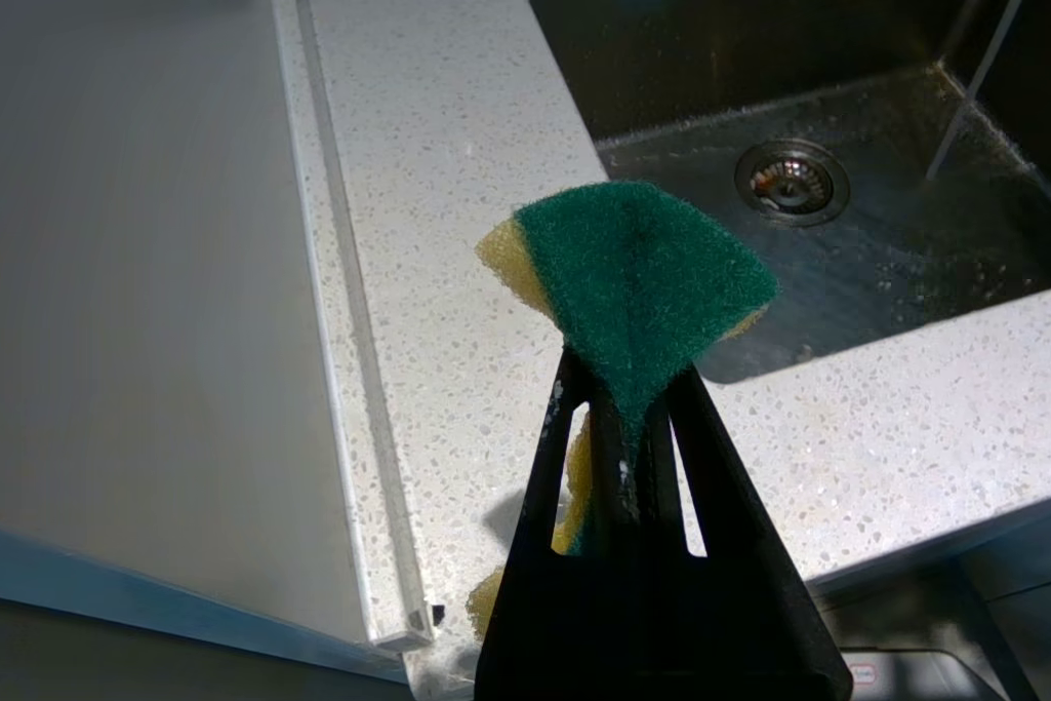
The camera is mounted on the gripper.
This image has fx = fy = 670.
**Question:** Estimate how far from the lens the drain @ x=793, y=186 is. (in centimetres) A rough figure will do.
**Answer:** Roughly 69cm.

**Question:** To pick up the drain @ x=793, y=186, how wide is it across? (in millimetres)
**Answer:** Roughly 116mm.

